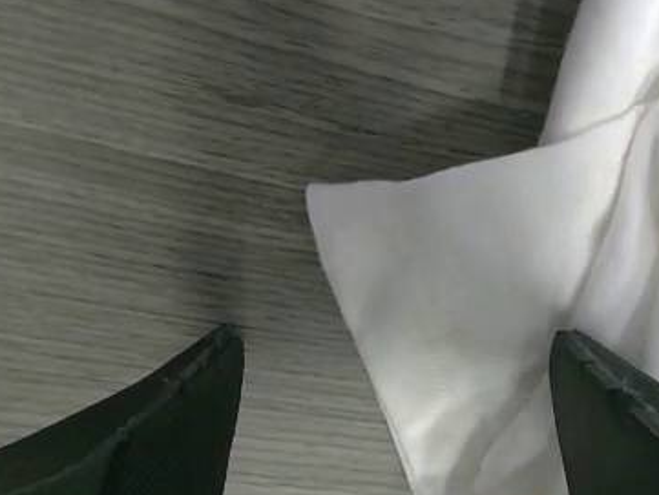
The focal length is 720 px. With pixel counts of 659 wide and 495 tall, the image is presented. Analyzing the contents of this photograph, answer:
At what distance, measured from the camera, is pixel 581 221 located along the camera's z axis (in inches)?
5.46

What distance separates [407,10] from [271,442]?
0.099 m

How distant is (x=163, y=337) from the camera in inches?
6.02

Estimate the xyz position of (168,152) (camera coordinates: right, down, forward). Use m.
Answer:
(-0.030, -0.018, 0.139)

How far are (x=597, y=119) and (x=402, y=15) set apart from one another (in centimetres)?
4.2

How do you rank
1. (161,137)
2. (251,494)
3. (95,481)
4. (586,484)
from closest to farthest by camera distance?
(95,481), (586,484), (161,137), (251,494)

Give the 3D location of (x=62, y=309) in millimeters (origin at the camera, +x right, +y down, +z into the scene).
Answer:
(-52, 12, 148)

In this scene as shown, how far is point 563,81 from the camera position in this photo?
13.3 cm

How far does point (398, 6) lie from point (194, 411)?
0.265 ft

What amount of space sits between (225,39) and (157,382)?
61mm

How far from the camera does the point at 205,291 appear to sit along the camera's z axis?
15.0 cm

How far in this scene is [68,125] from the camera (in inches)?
5.31

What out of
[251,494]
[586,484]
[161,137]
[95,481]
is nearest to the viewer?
[95,481]

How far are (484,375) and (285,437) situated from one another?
0.158ft

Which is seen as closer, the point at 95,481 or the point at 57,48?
the point at 95,481

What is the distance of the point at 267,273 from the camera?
15.0 cm

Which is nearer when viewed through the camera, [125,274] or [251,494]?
[125,274]

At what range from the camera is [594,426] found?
112 millimetres

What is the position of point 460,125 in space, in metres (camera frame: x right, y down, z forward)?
(0.027, -0.025, 0.143)

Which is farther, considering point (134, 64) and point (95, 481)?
point (134, 64)

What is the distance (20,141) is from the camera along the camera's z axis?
13.5 cm

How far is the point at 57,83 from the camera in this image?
13.2 cm

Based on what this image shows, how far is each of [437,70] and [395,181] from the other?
0.078 ft
